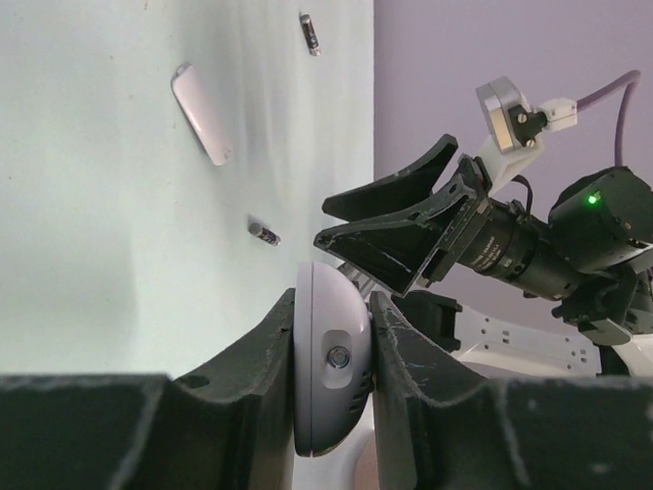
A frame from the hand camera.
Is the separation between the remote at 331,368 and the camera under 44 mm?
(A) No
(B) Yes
A
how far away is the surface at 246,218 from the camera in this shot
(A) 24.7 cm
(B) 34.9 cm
B
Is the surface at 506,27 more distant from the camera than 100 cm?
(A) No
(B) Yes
A
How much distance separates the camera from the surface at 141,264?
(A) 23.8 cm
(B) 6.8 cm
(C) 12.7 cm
A
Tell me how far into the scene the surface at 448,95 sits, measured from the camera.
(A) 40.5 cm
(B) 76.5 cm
B
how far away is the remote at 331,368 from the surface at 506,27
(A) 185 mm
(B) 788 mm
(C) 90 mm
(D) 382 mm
B
